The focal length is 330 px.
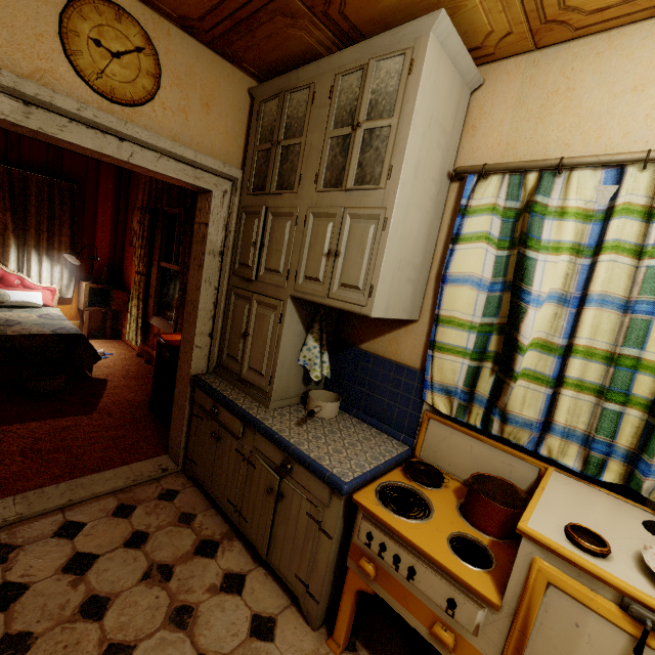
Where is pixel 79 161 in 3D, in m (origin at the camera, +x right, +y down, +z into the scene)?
(-3.73, -2.50, 4.93)

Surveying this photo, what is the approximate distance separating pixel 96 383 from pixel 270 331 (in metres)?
2.95

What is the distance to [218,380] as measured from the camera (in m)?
2.39

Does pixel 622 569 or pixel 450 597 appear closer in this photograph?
pixel 622 569

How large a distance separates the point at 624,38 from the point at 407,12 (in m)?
0.90

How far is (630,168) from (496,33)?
34.1 inches

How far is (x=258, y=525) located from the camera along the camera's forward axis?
1.87m

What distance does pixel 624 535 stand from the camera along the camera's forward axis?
3.53 feet

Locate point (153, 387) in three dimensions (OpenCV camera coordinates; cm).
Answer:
(-179, 61, 336)

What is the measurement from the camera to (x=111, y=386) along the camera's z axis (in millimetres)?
3791

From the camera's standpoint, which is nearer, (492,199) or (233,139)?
(492,199)

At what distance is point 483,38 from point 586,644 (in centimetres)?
234

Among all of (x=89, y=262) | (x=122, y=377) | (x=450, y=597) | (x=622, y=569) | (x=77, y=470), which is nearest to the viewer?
(x=622, y=569)

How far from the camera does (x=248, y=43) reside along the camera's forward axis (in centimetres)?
190

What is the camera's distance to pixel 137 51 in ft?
5.79

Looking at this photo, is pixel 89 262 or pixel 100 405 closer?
pixel 100 405

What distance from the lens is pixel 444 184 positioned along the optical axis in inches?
69.8

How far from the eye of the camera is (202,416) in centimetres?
235

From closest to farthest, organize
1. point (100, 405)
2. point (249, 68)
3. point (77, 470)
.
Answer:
point (249, 68)
point (77, 470)
point (100, 405)

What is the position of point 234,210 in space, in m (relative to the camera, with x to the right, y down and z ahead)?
(-0.66, -0.84, 2.34)

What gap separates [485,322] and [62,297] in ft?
20.0

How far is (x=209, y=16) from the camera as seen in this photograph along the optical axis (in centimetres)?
175

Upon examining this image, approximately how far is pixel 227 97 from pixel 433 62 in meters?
1.38
